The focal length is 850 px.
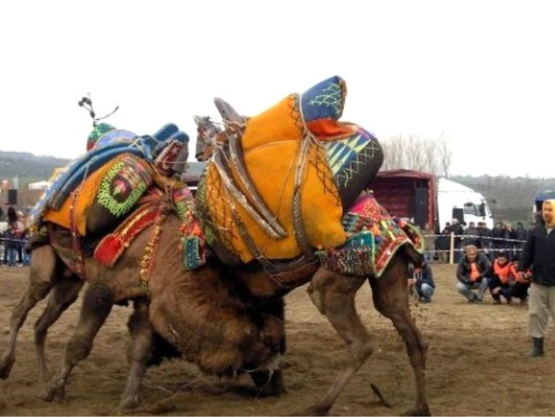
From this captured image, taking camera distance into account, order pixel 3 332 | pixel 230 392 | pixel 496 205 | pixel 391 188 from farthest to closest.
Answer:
1. pixel 496 205
2. pixel 391 188
3. pixel 3 332
4. pixel 230 392

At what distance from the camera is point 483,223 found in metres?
28.1

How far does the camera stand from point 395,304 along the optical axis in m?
6.46

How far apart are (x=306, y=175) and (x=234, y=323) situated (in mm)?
1331

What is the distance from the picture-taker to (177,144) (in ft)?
26.4

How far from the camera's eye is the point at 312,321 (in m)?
12.4

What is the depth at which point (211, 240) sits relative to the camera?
684 cm

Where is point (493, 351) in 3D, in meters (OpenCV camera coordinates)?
(2.47, 1.63, 9.65)

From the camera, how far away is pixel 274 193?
638 cm

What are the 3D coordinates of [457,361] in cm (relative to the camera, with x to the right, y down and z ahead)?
(191, 162, 896)

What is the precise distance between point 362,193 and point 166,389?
2.63 m

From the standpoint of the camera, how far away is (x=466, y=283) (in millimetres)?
15228

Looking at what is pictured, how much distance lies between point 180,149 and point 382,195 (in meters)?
25.2

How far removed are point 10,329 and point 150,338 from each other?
2.10 metres

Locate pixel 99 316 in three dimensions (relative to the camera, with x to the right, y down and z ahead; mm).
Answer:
(-1510, 916, 7229)

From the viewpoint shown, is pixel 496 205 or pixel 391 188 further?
pixel 496 205

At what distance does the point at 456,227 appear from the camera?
2704cm

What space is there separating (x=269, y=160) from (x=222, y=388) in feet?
7.36

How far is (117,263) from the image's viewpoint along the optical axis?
727 centimetres

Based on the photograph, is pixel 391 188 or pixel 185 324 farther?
pixel 391 188

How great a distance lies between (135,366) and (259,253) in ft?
4.69

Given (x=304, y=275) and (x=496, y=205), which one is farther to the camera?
(x=496, y=205)

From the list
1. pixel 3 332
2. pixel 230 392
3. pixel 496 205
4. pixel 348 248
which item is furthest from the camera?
pixel 496 205
